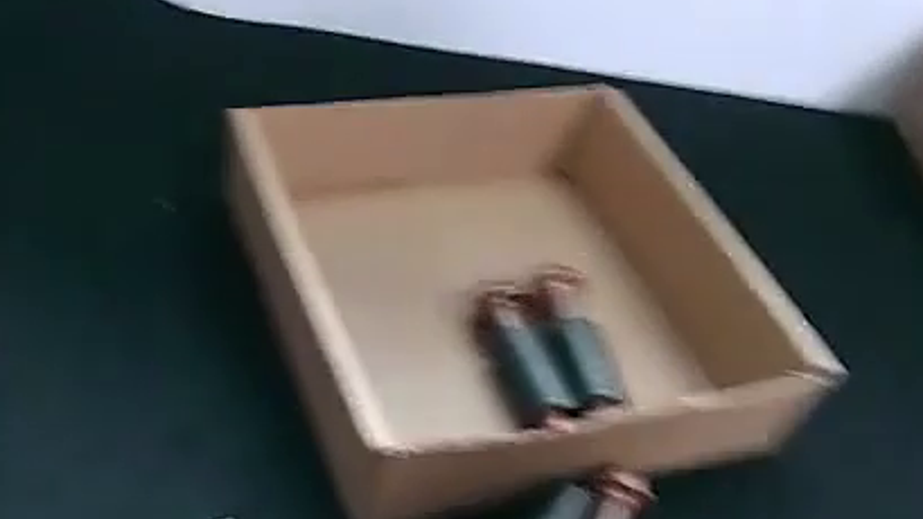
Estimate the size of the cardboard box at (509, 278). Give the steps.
Actual size ≈ 14.8 cm
Edge pixels: (276, 325), (734, 234)
Apparent size = sqrt((734 - 276)^2 + (325 - 234)^2) = 467 px
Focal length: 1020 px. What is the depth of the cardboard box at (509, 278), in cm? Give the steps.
Depth = focal length * actual size / apparent size = 1020 * 14.8 / 467 = 32.3 cm
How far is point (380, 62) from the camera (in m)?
0.432
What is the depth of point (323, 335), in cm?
27.8
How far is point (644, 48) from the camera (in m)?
0.460
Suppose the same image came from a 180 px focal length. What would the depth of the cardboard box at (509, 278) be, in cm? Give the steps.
Depth = focal length * actual size / apparent size = 180 * 14.8 / 467 = 5.7 cm
